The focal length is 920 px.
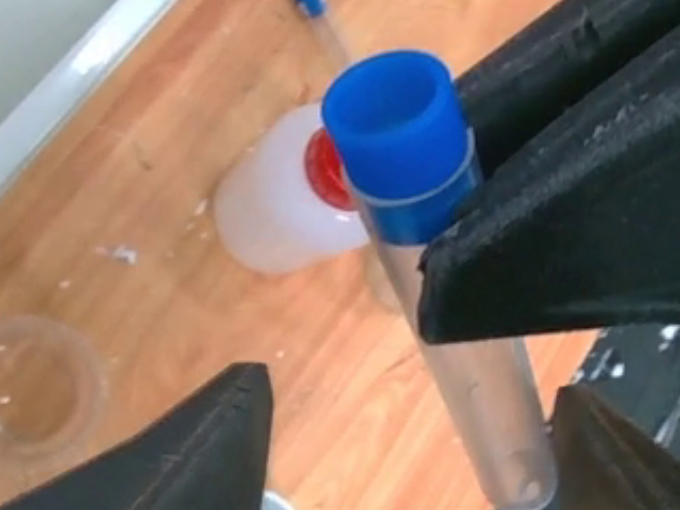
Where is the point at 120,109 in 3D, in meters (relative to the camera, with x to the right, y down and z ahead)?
(-0.100, -0.066, 0.434)

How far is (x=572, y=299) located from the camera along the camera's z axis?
0.324ft

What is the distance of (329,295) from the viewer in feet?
1.495

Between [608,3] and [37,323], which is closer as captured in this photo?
[608,3]

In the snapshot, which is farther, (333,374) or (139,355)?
(333,374)

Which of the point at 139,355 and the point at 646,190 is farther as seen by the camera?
the point at 139,355

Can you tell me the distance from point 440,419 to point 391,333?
51 millimetres

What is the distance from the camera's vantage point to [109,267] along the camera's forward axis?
16.71 inches

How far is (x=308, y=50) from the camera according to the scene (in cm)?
46.7

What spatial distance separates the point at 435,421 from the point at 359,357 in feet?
0.172

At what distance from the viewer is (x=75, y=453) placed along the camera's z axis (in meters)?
0.410

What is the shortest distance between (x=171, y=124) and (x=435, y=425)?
0.196 m

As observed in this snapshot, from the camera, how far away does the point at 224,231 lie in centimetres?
42.8

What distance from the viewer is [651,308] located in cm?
10.1

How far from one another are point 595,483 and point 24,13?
381 mm

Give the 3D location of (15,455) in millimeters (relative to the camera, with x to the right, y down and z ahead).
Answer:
(-138, 86, 403)

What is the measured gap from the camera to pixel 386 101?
0.086 meters

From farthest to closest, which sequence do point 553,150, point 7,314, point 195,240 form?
point 195,240 > point 7,314 > point 553,150

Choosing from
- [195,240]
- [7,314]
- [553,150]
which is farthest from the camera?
[195,240]

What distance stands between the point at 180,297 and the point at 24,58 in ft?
0.411

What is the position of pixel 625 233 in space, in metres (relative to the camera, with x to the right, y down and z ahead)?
(0.030, -0.002, 0.094)

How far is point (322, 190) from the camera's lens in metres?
0.333

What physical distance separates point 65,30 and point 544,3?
259 mm
